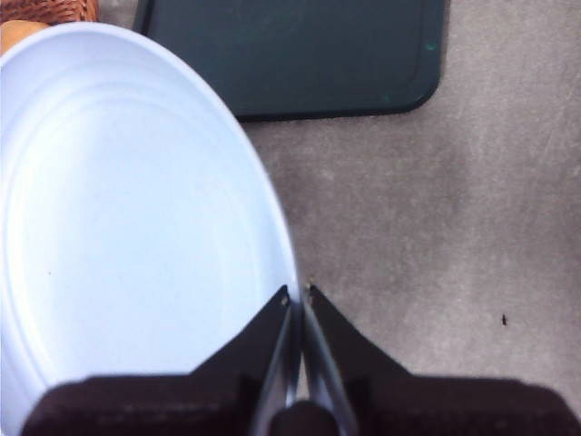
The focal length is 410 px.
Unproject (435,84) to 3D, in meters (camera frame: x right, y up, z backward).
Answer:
(0.087, 0.084, -0.259)

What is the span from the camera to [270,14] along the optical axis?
32.1 centimetres

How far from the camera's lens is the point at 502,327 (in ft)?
0.721

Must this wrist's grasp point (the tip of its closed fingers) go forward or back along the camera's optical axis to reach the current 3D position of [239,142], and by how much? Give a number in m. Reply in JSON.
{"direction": "forward", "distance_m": 0.019}

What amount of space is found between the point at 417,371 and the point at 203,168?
0.544 feet

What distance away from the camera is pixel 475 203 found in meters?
0.239

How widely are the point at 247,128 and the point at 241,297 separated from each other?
0.187m

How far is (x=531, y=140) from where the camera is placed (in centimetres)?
23.5

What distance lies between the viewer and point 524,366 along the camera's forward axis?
0.212 metres

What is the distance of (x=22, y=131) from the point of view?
17.9 cm

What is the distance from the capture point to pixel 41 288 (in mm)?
190

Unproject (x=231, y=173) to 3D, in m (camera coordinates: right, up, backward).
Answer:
(-0.024, 0.016, -0.149)

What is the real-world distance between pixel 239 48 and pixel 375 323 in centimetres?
23.2

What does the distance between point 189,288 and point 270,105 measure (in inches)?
6.93

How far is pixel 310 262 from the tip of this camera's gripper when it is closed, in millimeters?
148

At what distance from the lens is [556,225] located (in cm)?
22.0

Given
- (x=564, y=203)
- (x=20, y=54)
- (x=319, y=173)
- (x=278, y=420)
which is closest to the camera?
(x=278, y=420)

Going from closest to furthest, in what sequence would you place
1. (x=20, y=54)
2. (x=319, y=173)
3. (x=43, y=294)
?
(x=20, y=54) → (x=43, y=294) → (x=319, y=173)

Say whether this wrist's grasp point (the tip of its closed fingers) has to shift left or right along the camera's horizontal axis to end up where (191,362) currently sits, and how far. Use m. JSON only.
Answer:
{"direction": "left", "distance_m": 0.044}

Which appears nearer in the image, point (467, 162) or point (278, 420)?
point (278, 420)

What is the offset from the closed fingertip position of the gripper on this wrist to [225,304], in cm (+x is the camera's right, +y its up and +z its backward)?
(-2.9, -0.4, -3.4)

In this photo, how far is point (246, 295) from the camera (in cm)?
15.3

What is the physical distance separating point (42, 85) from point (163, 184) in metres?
0.066

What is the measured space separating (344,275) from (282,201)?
69 mm

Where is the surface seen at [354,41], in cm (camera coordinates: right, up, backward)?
(4.0, 12.3, -28.8)

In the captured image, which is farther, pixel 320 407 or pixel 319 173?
pixel 319 173
